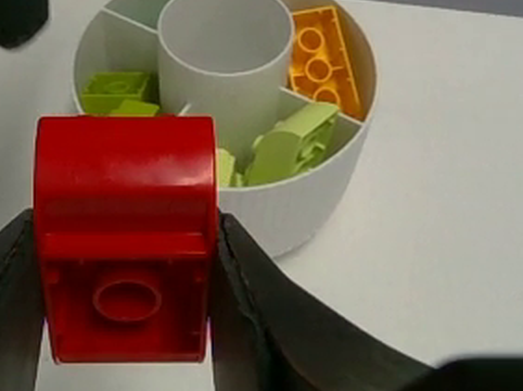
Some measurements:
**Quick one: tapping the orange brick at 323,56 to move it nearer the red brick at 123,180. left or right side, as seen in the image?**
Right.

**With sorted(objs, key=lambda o: -o.x), would the red brick at 123,180 appear before or after a detection at the image's centre column?**
After.

**If the camera moved only as far as the red brick at 123,180 is away, would it still fall short of the orange brick at 323,56?**
Yes.

**If someone said the orange brick at 323,56 is farther from the camera than the red brick at 123,180, would they be wrong or right?**
Right.

